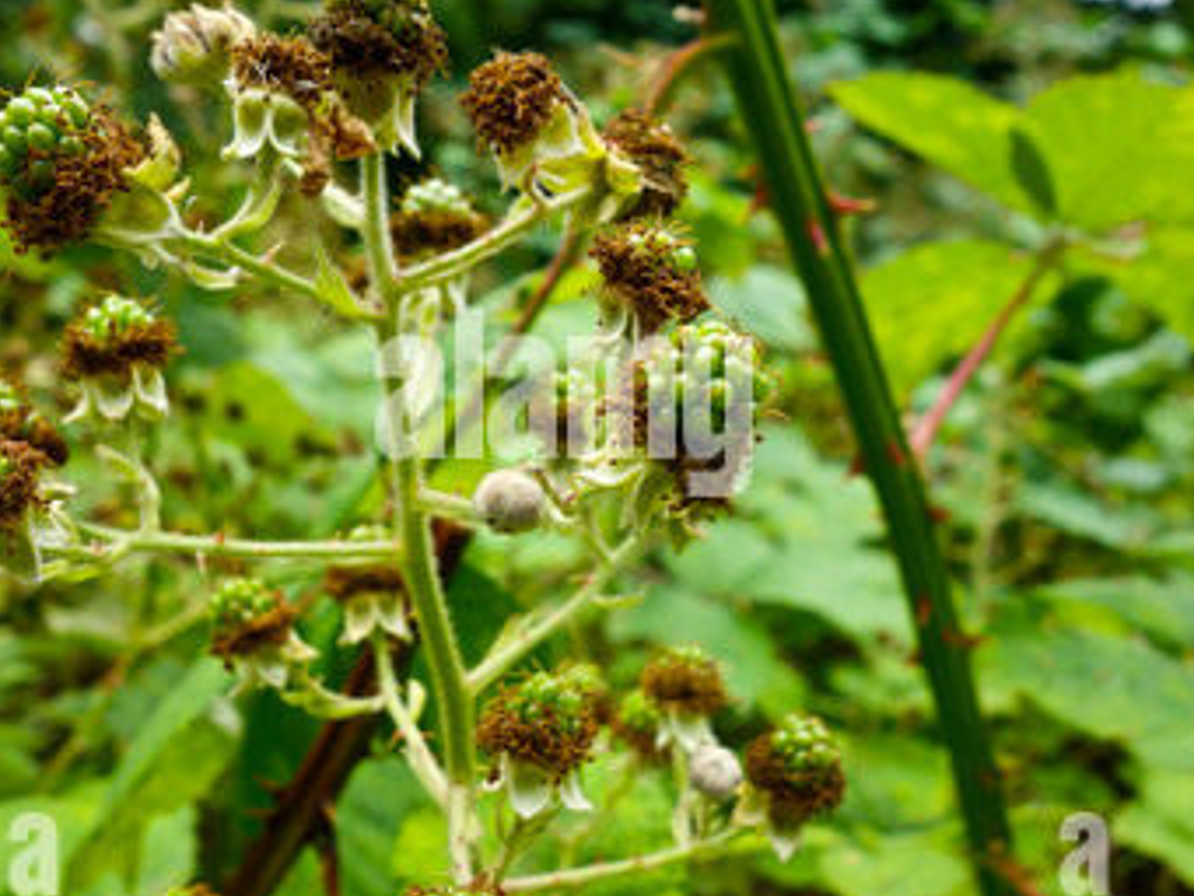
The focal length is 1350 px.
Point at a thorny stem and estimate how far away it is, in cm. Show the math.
Location: (418, 526)
Endpoints: (369, 155), (467, 876)
Size in the image = sqrt((467 - 369)^2 + (876 - 155)^2) = 728 px
Actual size: about 8.0 cm
Depth = focal length * actual size / size in the image = 1350 * 8.0 / 728 = 14.8 cm
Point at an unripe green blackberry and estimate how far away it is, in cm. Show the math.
Location: (540, 740)
Endpoints: (530, 817), (547, 673)
Size in the image = sqrt((547 - 530)^2 + (817 - 673)^2) = 145 px
Actual size: about 1.6 cm
Depth = focal length * actual size / size in the image = 1350 * 1.6 / 145 = 14.9 cm
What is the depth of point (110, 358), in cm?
15.3
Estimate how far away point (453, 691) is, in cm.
15.0
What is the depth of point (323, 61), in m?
0.141
